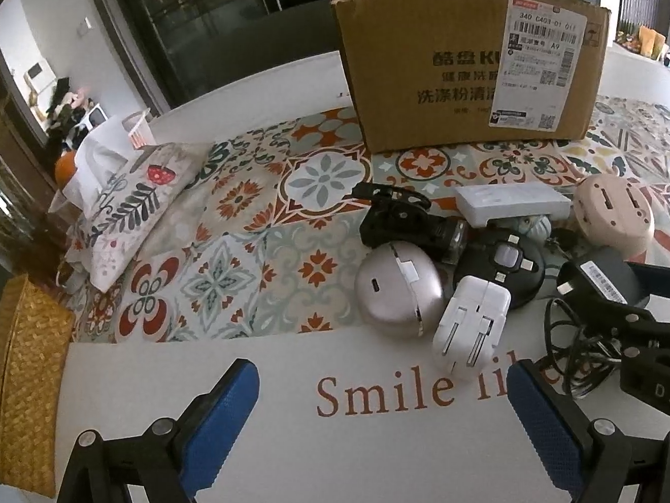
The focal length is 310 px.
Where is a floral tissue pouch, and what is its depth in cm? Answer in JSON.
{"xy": [127, 203], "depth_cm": 25.4}
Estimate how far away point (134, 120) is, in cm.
41.1
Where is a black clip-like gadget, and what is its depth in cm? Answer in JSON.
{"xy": [401, 221], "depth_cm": 20.2}
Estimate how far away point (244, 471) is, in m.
0.156
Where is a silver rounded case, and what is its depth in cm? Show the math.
Position in the image: (398, 292)
Edges: (383, 244), (414, 337)
Size in pixels = sqrt((414 - 383)^2 + (337 - 244)^2) = 98 px
Actual size: about 5.9 cm
Distance = focal length * actual size / size in pixels = 310 * 5.9 / 98 = 18.7 cm
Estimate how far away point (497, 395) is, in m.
0.162
